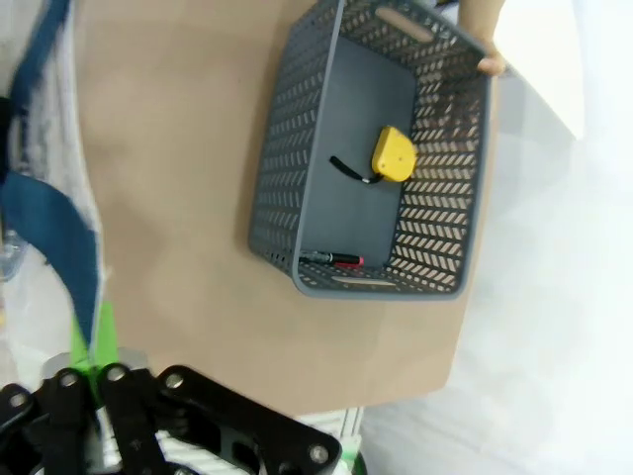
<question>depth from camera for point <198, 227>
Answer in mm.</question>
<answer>368 mm</answer>
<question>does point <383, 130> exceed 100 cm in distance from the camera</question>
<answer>No</answer>
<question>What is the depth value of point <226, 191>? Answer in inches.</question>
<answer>14.3 in</answer>
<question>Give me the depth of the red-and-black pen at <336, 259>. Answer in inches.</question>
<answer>15.9 in</answer>
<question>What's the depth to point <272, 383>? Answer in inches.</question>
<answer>15.5 in</answer>
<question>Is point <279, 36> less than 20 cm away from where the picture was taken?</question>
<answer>No</answer>
